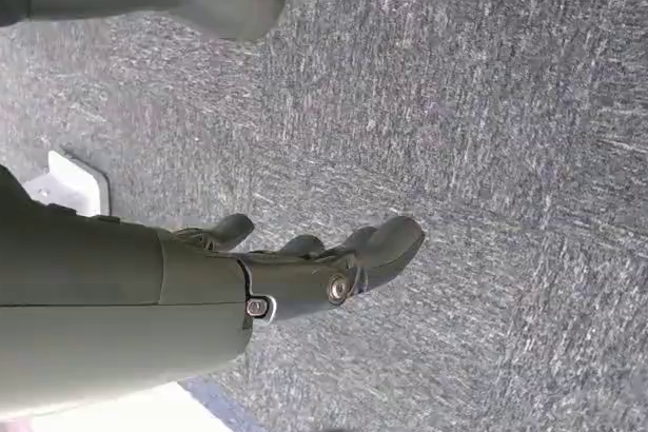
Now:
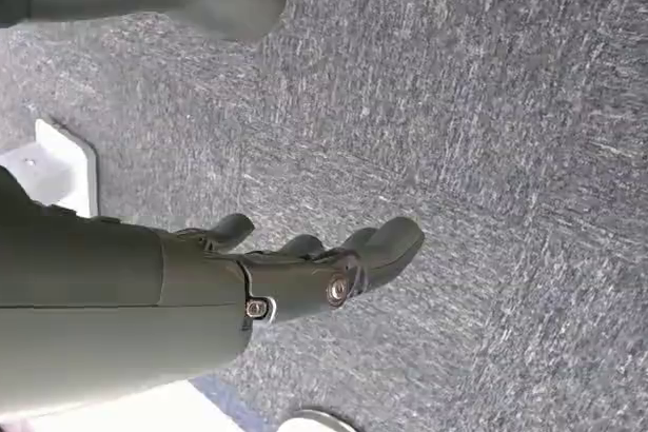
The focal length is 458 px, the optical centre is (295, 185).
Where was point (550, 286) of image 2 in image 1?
[572, 290]
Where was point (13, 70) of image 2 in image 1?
[26, 104]
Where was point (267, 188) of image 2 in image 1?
[277, 206]
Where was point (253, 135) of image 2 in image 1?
[261, 154]
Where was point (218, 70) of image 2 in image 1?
[224, 91]
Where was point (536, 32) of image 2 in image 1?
[538, 33]
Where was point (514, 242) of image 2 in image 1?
[531, 247]
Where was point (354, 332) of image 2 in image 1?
[373, 349]
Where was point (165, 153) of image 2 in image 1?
[176, 177]
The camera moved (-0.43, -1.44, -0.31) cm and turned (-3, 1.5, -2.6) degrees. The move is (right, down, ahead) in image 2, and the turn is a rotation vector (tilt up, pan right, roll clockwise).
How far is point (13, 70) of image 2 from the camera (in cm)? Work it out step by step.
In image 1: (26, 104)
Lens distortion: small
With the camera's turn undone = (26, 104) rotated by (3, -1.5, 2.6) degrees = (11, 65)
Shift in y = 65 - 70 = -5 px, too small to triangulate
Depth by eye ≈ 150.3 cm
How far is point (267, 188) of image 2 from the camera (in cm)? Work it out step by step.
In image 1: (277, 206)
Lens distortion: small
With the camera's turn undone = (277, 206) rotated by (3, -1.5, 2.6) degrees = (265, 181)
Shift in y = 181 - 188 = -7 px, too small to triangulate
Depth by eye ≈ 94.6 cm
